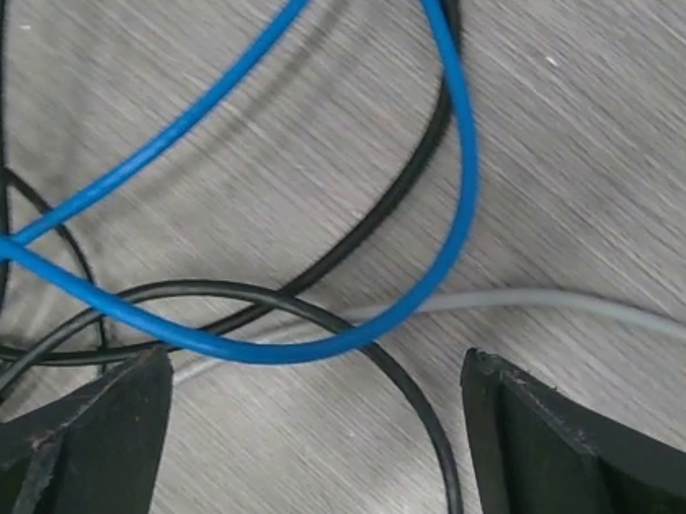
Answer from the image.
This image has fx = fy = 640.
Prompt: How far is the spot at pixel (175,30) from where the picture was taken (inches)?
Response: 10.2 in

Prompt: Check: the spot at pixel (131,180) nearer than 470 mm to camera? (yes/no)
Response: yes

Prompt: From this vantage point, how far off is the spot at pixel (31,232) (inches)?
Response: 9.3 in

